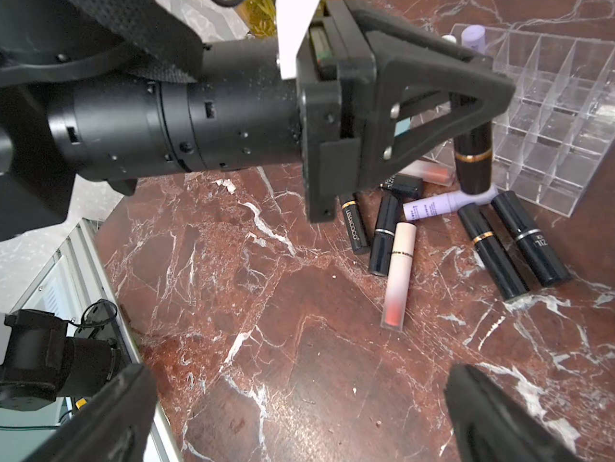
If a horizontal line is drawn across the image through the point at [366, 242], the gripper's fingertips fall below it.
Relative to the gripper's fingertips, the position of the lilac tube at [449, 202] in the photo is higher.
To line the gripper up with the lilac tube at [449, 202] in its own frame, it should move 138 millimeters right and 56 millimeters down.
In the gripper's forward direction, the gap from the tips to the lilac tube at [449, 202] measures 205 millimeters.
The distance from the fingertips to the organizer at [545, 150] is 298 millimeters.
